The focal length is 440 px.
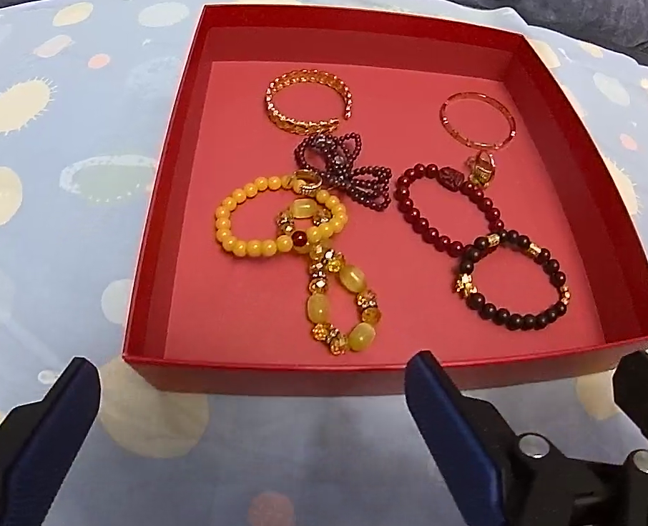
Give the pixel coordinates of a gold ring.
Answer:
(480, 166)

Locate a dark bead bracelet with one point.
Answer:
(512, 287)

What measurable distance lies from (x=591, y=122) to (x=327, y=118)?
234 mm

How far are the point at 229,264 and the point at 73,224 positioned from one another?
0.307 feet

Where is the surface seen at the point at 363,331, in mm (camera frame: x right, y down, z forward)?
(18, 30, 193)

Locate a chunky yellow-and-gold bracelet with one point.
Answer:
(342, 301)

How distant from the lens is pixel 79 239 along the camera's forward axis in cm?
20.9

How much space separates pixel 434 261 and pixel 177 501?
16.8cm

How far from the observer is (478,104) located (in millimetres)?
299

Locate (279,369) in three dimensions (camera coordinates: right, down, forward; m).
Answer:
(-0.014, 0.035, 0.142)

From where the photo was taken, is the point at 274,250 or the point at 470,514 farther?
the point at 274,250

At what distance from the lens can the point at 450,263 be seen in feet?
0.746

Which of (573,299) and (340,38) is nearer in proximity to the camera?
(573,299)

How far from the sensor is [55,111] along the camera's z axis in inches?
10.07

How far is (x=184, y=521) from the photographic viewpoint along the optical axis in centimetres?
15.2

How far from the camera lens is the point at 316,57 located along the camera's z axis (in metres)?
0.295

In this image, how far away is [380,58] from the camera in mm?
300

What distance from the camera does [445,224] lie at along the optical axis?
24.1cm

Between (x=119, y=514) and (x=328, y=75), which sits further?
(x=328, y=75)

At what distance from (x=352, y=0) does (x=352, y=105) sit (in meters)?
0.162

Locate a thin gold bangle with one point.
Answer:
(478, 118)

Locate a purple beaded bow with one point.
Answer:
(337,169)

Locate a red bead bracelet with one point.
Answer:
(444, 206)
